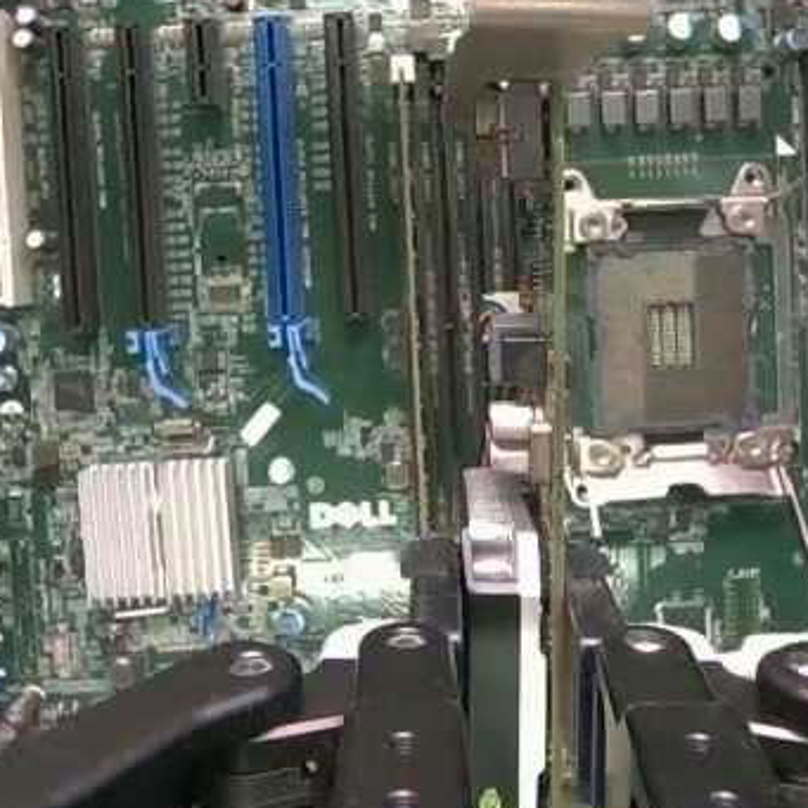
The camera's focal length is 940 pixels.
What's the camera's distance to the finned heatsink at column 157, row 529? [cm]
about 27.6 centimetres
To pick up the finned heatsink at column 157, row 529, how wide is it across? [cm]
about 4.5 centimetres
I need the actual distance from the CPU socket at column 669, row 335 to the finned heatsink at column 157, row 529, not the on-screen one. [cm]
about 16.4 centimetres
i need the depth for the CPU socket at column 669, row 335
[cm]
about 28.6 centimetres
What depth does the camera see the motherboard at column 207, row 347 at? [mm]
about 282 millimetres
